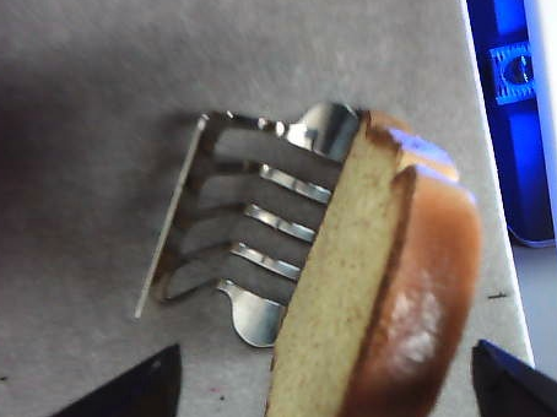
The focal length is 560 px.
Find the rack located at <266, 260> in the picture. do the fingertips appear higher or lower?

lower

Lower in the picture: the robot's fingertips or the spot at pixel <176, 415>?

the spot at pixel <176, 415>

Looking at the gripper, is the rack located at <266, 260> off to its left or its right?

left

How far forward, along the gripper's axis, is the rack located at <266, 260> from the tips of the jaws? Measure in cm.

12.4

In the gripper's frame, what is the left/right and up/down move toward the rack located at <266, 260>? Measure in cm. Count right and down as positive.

[-2.8, 2.3]

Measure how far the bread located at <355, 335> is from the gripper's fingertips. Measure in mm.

27

